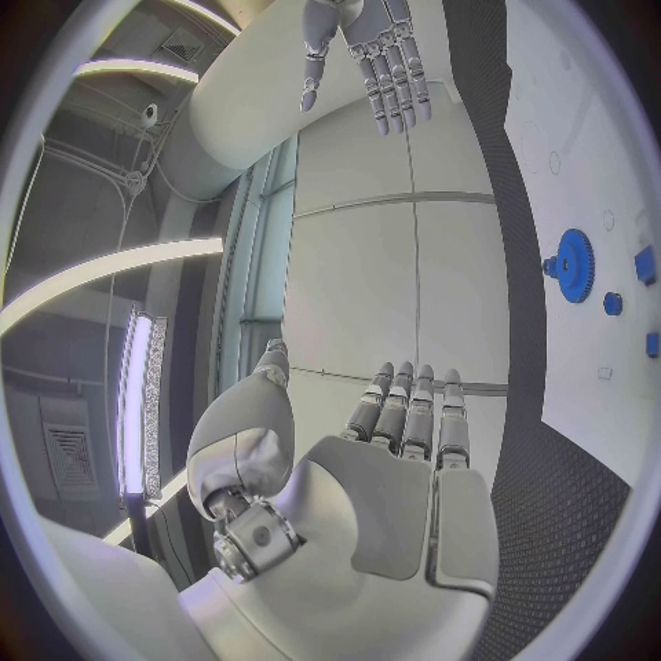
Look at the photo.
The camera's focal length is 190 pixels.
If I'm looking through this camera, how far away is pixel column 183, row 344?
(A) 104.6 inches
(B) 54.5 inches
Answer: B
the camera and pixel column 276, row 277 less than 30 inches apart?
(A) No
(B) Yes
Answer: A
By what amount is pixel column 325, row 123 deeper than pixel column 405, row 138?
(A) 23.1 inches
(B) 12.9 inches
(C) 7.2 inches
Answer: B
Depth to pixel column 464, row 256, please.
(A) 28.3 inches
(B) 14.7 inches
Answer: A
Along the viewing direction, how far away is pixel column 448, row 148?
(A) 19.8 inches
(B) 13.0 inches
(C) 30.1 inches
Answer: C
